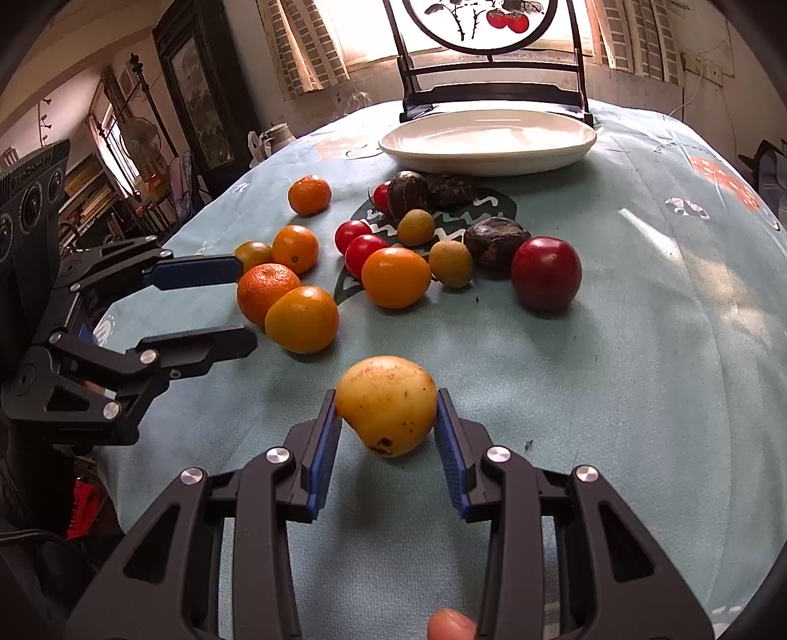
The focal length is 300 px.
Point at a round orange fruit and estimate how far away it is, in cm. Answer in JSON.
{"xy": [301, 321], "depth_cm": 15.0}
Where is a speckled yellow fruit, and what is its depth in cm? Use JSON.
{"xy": [386, 396], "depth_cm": 9.9}
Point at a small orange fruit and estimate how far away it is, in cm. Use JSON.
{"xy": [394, 274], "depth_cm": 15.9}
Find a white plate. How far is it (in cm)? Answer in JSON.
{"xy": [496, 141], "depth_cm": 31.1}
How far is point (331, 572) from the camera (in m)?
0.086
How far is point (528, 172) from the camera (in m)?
0.220
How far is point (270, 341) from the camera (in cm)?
18.5
